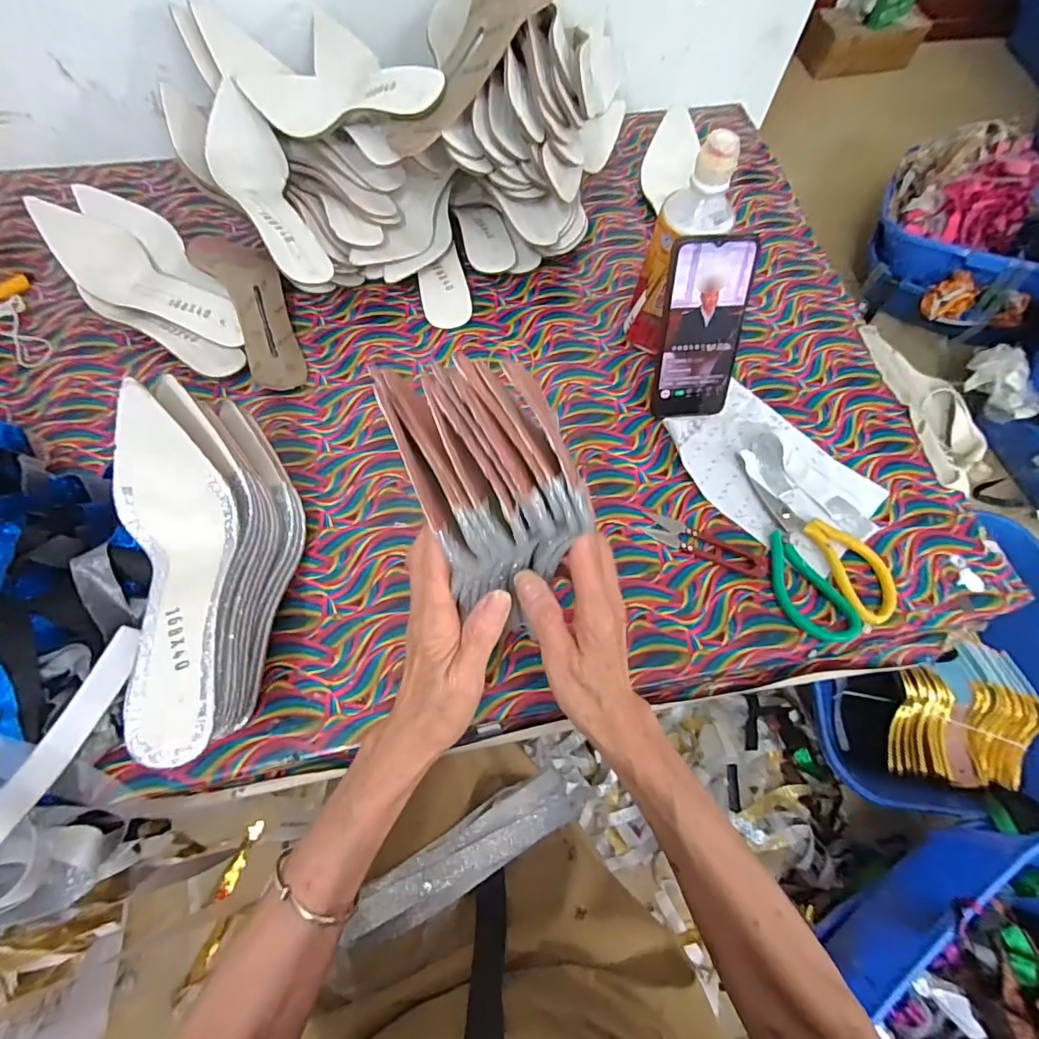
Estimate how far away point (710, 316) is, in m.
0.470
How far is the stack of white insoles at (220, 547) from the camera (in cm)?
38.1
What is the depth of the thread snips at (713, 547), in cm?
46.9
